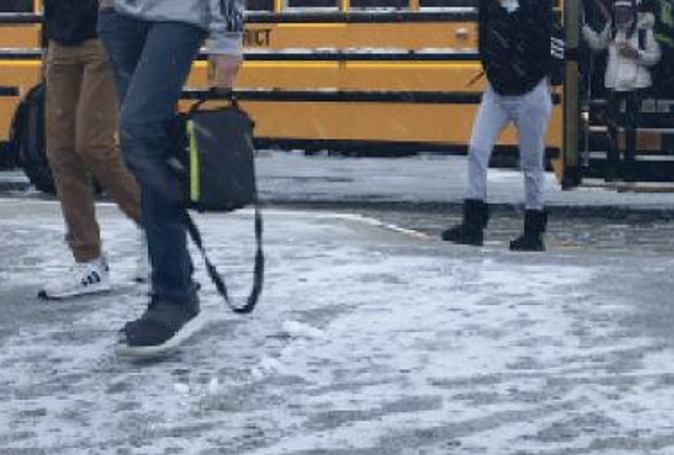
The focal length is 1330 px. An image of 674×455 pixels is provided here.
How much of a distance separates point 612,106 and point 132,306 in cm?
589

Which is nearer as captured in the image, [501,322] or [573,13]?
[501,322]

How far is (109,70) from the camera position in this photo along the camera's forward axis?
15.8 feet

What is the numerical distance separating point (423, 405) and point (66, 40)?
231cm

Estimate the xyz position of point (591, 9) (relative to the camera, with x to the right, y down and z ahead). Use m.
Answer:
(1.92, -1.65, 10.01)

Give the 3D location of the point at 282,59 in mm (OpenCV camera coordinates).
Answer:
(-460, -1415, 11133)

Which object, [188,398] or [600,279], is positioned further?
[600,279]

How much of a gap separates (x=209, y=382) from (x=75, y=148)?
5.61 feet

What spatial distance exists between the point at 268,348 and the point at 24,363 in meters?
0.72

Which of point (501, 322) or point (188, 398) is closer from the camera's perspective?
point (188, 398)

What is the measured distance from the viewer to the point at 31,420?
324cm

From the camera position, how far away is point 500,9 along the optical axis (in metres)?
7.27

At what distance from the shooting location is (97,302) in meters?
4.97

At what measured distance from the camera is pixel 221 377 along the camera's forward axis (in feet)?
12.1

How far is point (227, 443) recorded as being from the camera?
304 centimetres

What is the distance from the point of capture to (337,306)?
15.6 ft

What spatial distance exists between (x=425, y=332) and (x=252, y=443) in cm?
132

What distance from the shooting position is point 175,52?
4014mm

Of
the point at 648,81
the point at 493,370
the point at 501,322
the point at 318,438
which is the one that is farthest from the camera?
the point at 648,81

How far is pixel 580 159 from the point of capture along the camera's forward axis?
10.1 meters

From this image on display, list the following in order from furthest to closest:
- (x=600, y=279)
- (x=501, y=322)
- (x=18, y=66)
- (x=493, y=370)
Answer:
(x=18, y=66) > (x=600, y=279) > (x=501, y=322) > (x=493, y=370)

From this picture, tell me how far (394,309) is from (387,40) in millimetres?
6404

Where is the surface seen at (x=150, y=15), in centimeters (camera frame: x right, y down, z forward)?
(-57, -65, 400)
